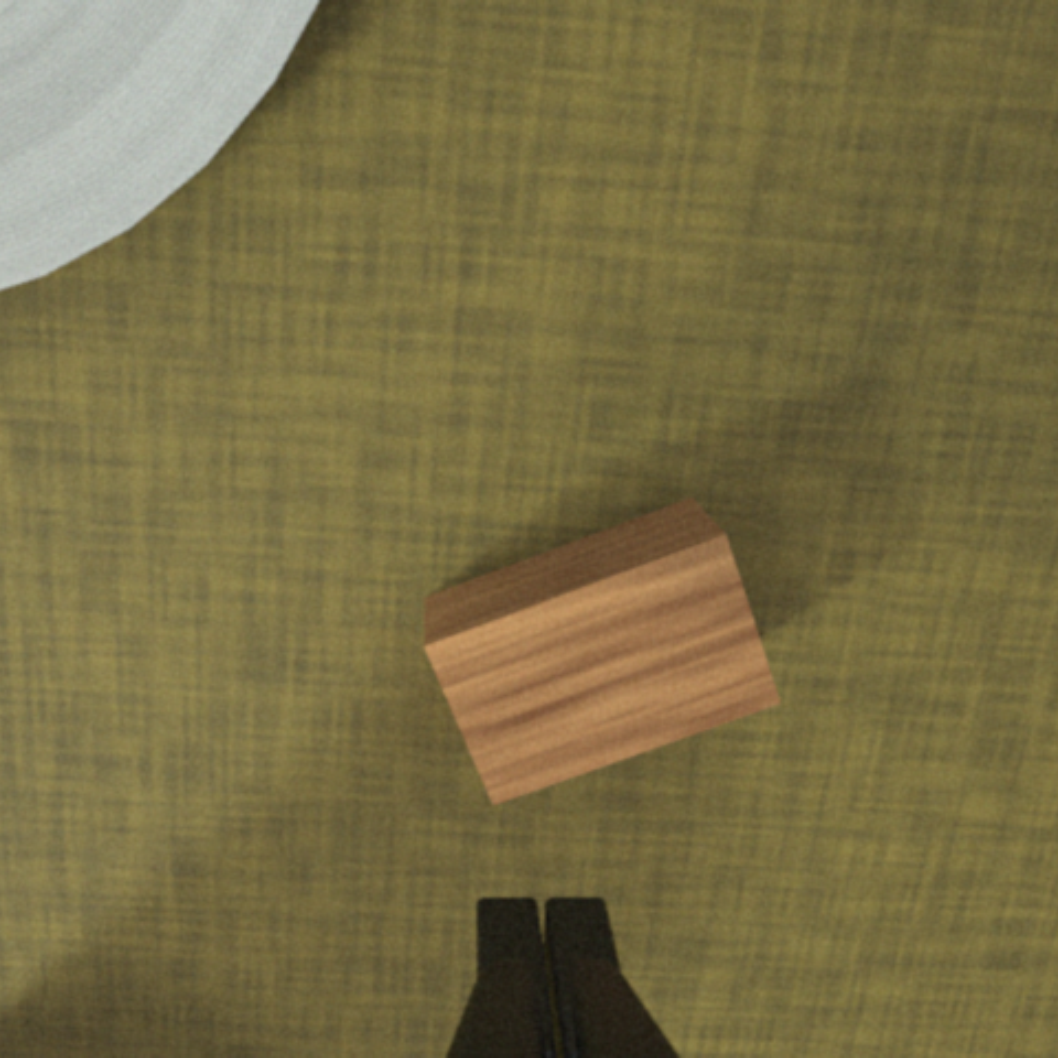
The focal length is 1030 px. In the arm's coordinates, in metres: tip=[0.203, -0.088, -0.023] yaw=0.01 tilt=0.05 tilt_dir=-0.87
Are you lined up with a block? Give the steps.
Block: pixel (598, 651)
Where the gripper would land: (501, 678)
Offset right in the image: about 0.018 m
Offset up in the image: about 0.006 m
Image right, in the arm's axes = (cos(yaw), sin(yaw)) = (cos(0.01), sin(0.01)) = (1.000, 0.010)
Image up, in the arm's axes = (-sin(yaw), cos(yaw)) = (-0.010, 1.000)
Move = offset right * image right + offset up * image up = 0.018 * (1.000, 0.010) + 0.006 * (-0.010, 1.000) = (0.018, 0.006) m
Target = tip + move = (0.203, -0.088) + (0.018, 0.006) = (0.221, -0.082) m
Distance to move = sqrt(0.018^2 + 0.006^2) = 0.019 m
Lined up (within 0.02 m)? 0.019 < 0.02, so yes
